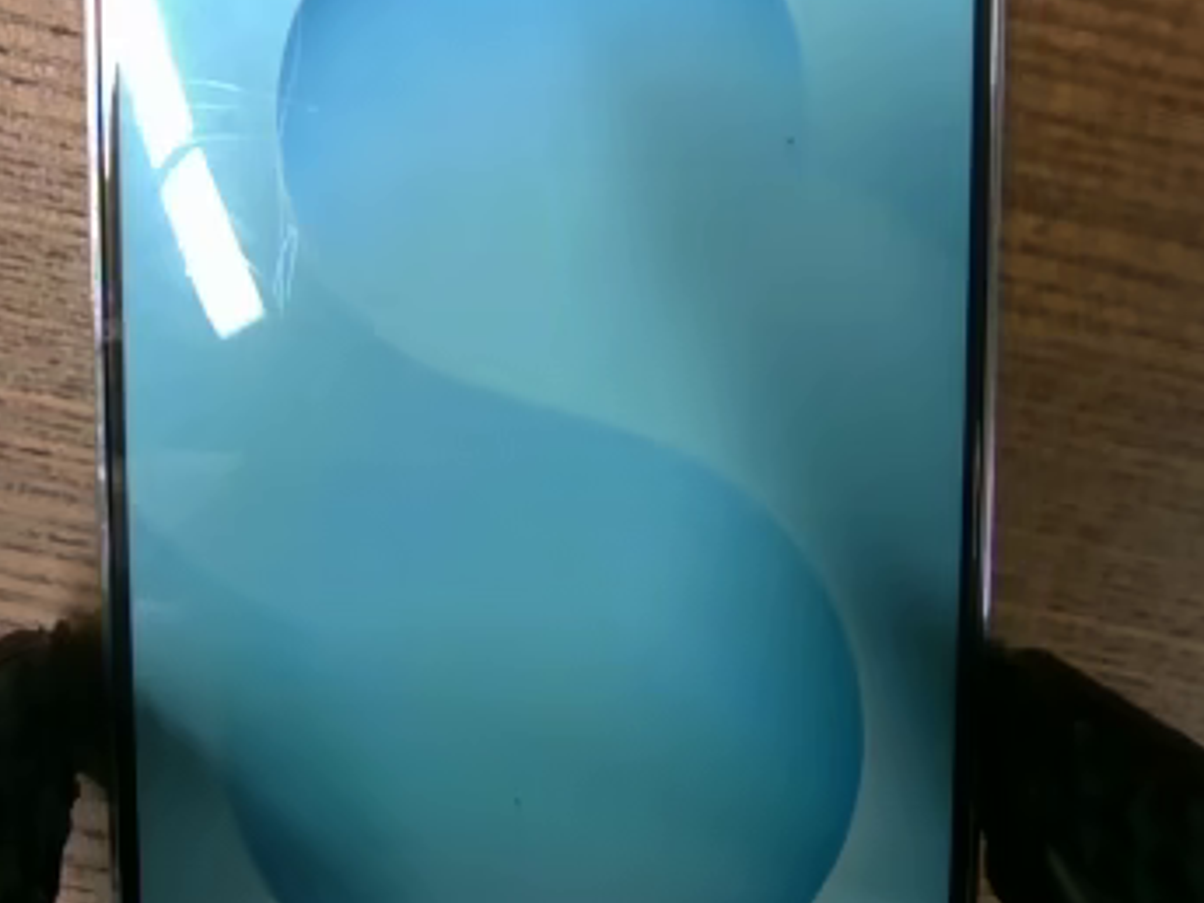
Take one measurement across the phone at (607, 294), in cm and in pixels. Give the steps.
Real size ≈ 7.3 cm
Edges: (99, 294), (992, 294)
Size in the image = 992 - 99 = 893 px
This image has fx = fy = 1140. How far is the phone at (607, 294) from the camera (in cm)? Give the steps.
Depth = focal length × real size / size in the image = 1140 × 7.3 / 893 = 9.3 cm
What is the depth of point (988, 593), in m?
0.102
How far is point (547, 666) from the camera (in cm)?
9.1
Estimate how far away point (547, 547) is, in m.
0.091
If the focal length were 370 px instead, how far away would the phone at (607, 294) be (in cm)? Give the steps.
Depth = focal length × real size / size in the image = 370 × 7.3 / 893 = 3.0 cm
